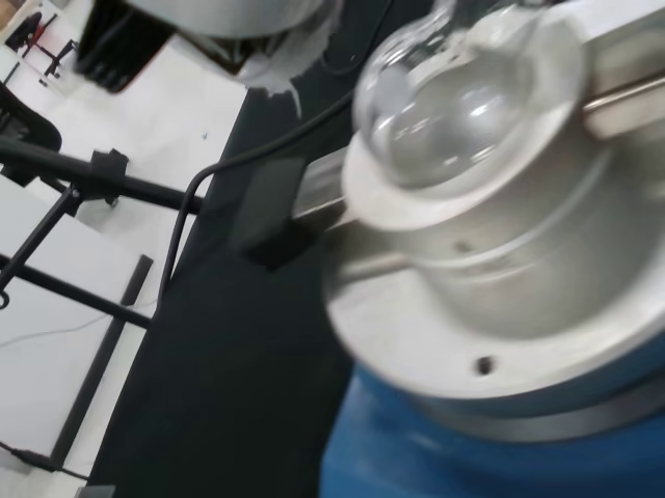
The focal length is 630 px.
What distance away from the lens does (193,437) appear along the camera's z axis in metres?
0.394

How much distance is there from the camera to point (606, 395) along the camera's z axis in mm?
150

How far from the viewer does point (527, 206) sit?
0.154 meters

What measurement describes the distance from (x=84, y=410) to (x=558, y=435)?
2474mm

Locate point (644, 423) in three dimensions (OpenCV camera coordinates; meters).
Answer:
(0.076, 0.043, 0.158)

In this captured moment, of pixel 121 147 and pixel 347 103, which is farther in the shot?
pixel 121 147

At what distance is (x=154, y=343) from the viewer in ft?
1.637

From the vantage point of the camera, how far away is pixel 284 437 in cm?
33.9

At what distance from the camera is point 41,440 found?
2199 millimetres

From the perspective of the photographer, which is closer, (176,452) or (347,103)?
(176,452)

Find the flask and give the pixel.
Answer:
(457, 99)

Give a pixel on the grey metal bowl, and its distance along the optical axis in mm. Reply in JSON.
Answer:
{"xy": [499, 280], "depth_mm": 168}

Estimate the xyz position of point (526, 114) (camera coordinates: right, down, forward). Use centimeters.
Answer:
(4.6, -3.3, 15.5)

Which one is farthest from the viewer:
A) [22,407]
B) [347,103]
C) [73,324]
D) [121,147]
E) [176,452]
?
[121,147]

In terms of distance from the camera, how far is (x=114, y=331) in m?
2.560

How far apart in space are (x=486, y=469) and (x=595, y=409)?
3.9 centimetres

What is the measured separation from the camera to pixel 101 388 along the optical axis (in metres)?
2.416

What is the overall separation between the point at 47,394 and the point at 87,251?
23.36 inches

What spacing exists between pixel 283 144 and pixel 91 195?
0.200 m
